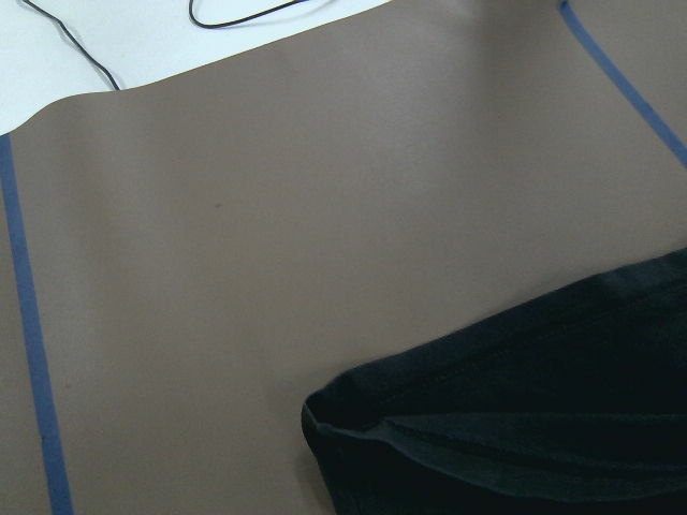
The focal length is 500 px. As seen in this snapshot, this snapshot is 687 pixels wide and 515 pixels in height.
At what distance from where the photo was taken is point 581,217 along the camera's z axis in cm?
29.2

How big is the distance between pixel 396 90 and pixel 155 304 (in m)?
0.21

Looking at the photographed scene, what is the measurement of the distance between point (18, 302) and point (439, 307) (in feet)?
0.79

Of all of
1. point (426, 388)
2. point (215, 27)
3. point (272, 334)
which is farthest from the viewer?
point (215, 27)

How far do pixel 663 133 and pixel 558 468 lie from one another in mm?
220

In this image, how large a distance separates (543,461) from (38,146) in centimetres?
35.8

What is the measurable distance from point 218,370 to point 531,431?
16.2 centimetres

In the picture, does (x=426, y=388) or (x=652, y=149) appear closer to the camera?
(x=426, y=388)

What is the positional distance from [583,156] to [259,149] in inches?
8.04

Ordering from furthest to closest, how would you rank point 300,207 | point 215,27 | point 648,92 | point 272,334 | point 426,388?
point 215,27
point 648,92
point 300,207
point 272,334
point 426,388

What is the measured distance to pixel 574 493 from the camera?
0.23 metres

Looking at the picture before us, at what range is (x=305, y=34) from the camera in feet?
1.20

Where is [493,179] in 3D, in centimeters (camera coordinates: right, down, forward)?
(9.1, -4.9, 30.5)

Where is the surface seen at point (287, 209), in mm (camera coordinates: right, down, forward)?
(-35, -31, 305)

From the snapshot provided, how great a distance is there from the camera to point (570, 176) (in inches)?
11.96

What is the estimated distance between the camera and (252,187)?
31.4cm

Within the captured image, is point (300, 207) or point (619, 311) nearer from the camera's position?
point (619, 311)

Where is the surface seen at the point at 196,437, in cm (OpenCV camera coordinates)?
(-7.4, 8.9, 25.2)

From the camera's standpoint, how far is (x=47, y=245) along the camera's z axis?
0.993ft

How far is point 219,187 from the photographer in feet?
1.03

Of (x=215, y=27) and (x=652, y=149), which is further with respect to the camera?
(x=215, y=27)

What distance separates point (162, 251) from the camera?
298 mm

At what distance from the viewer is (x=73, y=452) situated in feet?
0.83
